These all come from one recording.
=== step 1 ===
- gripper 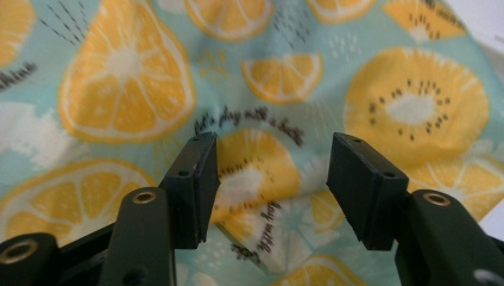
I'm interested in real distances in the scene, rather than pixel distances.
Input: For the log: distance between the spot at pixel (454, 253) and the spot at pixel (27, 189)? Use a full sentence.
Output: From the spot at pixel (454, 253) to the spot at pixel (27, 189) it is 13.2 cm.
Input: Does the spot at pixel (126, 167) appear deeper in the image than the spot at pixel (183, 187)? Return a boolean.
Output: true
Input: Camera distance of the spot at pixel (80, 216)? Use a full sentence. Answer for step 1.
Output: The camera is separated from the spot at pixel (80, 216) by 10.1 cm.
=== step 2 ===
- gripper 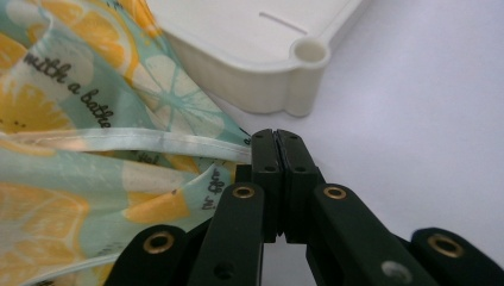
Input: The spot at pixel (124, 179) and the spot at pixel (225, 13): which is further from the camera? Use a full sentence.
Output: Comparing how far the spot at pixel (124, 179) and the spot at pixel (225, 13) are from the camera, the farther is the spot at pixel (225, 13).
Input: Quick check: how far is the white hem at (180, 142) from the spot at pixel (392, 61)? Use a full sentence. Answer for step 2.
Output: A straight line from the white hem at (180, 142) to the spot at pixel (392, 61) would be 12.9 cm long.
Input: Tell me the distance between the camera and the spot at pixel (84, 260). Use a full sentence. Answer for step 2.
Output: In camera coordinates, the spot at pixel (84, 260) has a depth of 8.2 cm.
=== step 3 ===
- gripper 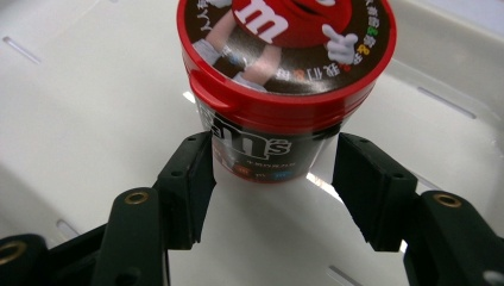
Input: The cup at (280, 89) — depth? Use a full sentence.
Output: The cup at (280, 89) is at a depth of 7.0 cm.
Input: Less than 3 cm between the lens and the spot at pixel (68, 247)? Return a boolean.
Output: false
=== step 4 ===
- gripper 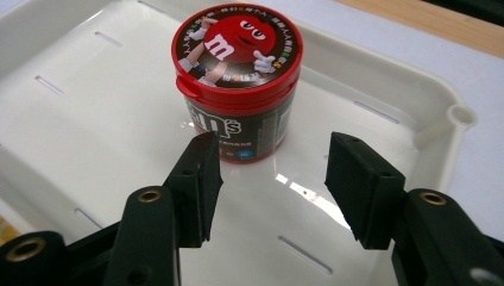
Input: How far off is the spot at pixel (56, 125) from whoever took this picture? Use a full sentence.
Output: The depth at the spot at pixel (56, 125) is 18.9 cm.
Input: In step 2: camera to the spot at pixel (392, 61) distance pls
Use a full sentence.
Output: The spot at pixel (392, 61) sits 14.8 cm from the camera.
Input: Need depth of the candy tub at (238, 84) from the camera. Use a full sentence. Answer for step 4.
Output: The range from the camera to the candy tub at (238, 84) is 11.2 cm.
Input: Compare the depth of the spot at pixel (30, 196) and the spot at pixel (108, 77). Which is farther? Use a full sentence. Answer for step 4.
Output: Seen from the camera, of the spot at pixel (30, 196) and the spot at pixel (108, 77) the further one is the spot at pixel (108, 77).
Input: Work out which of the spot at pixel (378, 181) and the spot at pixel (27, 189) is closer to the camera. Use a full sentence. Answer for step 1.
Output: Between the spot at pixel (27, 189) and the spot at pixel (378, 181), the nearer to the camera turns out to be the spot at pixel (378, 181).
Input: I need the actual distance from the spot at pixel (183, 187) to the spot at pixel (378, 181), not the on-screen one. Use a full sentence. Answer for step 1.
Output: The spot at pixel (183, 187) and the spot at pixel (378, 181) are 5.2 cm apart.
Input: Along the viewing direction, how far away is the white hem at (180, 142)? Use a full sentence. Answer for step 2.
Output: The z-distance from the camera to the white hem at (180, 142) is 9.8 cm.
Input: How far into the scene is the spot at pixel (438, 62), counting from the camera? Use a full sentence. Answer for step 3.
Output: From the lens, the spot at pixel (438, 62) is about 14.4 cm away.
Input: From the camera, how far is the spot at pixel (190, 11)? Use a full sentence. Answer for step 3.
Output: In camera coordinates, the spot at pixel (190, 11) has a depth of 7.8 cm.
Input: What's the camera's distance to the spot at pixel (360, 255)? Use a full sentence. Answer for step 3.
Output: In camera coordinates, the spot at pixel (360, 255) has a depth of 11.7 cm.
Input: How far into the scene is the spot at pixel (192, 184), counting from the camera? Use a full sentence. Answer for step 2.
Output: As far as I can tell, the spot at pixel (192, 184) is 9.2 cm from the camera.
